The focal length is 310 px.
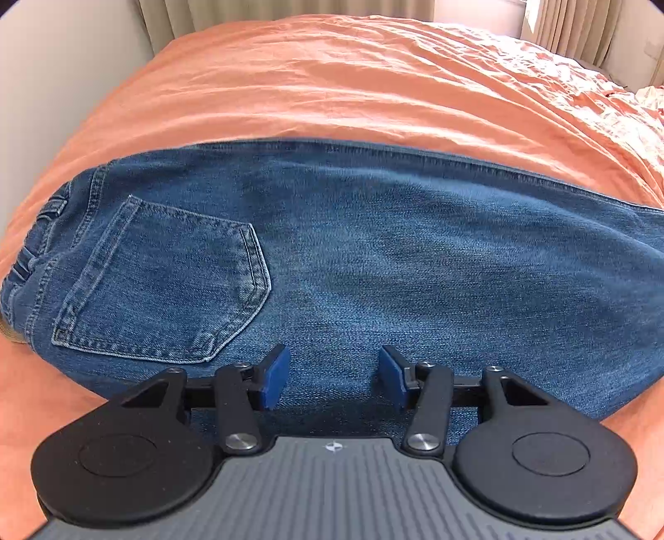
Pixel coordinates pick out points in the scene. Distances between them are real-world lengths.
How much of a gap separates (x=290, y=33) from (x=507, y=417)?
0.799m

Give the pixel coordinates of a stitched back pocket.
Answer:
[166,286]

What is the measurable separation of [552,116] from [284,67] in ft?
1.484

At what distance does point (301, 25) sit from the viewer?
0.607 meters

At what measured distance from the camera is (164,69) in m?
0.474

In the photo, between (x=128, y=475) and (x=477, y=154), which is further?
(x=477, y=154)

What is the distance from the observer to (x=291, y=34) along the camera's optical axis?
21.64 inches

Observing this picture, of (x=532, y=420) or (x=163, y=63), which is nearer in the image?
(x=532, y=420)

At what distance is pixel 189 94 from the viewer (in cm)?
37.6

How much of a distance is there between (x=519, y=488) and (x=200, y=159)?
31.0 centimetres

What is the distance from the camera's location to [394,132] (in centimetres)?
29.4

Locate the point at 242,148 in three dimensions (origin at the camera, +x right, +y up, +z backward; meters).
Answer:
(-0.088, 0.122, -0.262)

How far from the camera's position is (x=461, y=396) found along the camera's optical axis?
9.3cm

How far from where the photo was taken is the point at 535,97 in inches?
16.11

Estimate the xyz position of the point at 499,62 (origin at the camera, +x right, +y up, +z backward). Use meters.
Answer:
(0.366, 0.487, -0.494)

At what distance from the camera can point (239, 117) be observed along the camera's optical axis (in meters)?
0.323

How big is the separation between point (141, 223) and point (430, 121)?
0.331m

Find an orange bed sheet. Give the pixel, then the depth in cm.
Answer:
(333,82), 37.9 cm

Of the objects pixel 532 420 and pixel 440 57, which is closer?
pixel 532 420
